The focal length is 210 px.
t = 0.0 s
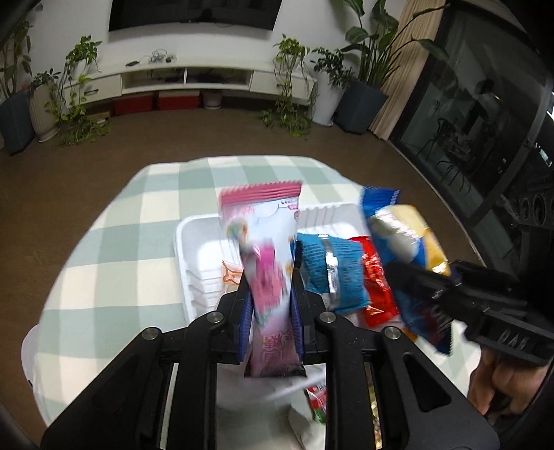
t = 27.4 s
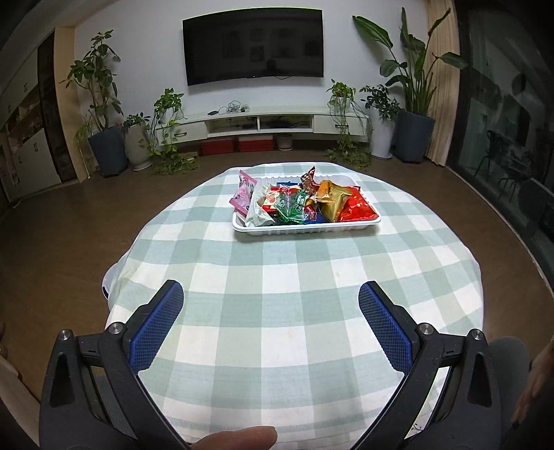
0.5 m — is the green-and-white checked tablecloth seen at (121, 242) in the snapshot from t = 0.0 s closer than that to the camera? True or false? True.
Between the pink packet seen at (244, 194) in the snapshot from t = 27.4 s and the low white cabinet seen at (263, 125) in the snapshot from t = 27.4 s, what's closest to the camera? The pink packet.
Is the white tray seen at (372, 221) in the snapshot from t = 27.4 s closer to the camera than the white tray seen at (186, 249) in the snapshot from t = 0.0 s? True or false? False.
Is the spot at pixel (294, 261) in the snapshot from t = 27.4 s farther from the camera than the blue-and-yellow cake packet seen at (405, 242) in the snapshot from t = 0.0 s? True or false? True.
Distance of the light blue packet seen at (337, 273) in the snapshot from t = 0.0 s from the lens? Around 0.217 m.
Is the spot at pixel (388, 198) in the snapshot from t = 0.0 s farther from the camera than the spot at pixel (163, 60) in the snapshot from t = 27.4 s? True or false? False.
